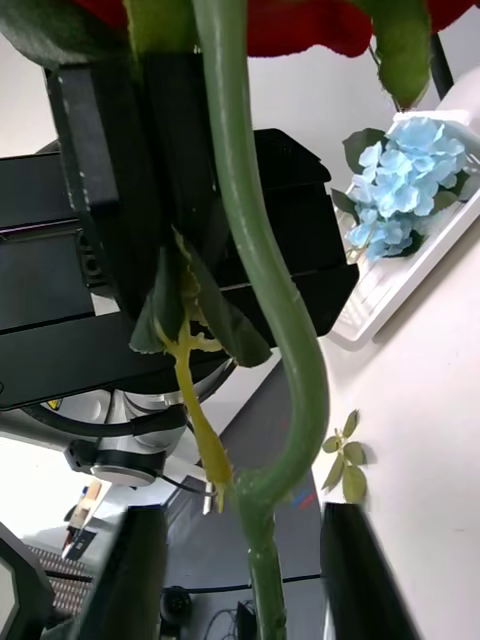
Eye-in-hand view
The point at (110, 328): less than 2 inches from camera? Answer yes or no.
No.
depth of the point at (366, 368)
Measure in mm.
653 millimetres.
